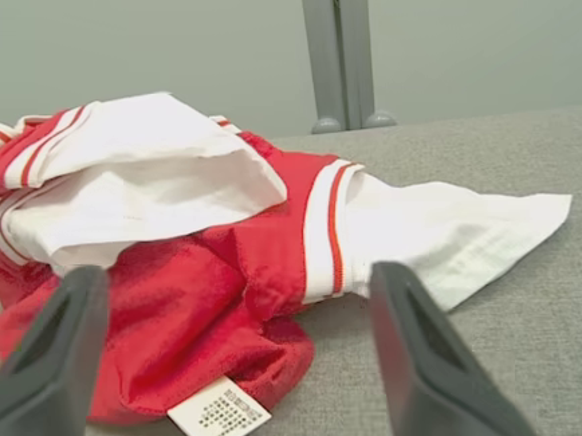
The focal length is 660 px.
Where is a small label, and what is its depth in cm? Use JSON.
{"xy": [217, 416], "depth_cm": 23.7}
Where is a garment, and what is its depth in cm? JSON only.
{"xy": [211, 285], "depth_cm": 27.8}
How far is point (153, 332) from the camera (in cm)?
26.7
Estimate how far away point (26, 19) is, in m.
0.845
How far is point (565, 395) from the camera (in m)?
0.238
